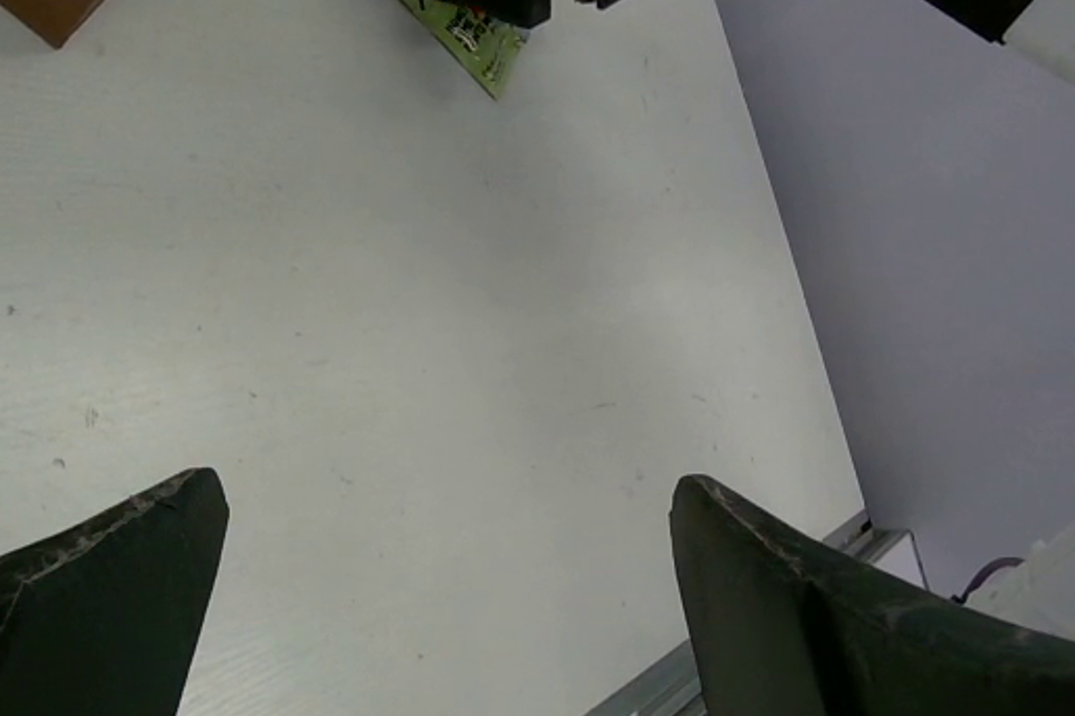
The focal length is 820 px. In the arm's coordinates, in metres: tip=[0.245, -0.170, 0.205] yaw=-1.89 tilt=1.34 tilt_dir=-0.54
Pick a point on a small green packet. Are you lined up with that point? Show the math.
Small green packet: at (485, 44)
Where the gripper would land if lowered vertically: (71, 590)
Gap right in the picture ≈ 0.173 m
Gap up in the picture ≈ 0.338 m
Picture right, in the arm's axes = (cos(yaw), sin(yaw)) = (cos(-1.89), sin(-1.89)) = (-0.314, -0.949)
Picture up, in the arm's axes = (-sin(yaw), cos(yaw)) = (0.949, -0.314)
Move = gap right · picture right + gap up · picture up = 0.173 · (-0.314, -0.949) + 0.338 · (0.949, -0.314) = (0.266, -0.270) m
Target = tip + move = (0.245, -0.170) + (0.266, -0.270) = (0.511, -0.440) m
Length of the move = √(0.266² + (-0.270)²) = 0.379 m
Lined up (within 0.02 m)? 0.379 ≥ 0.02, so no
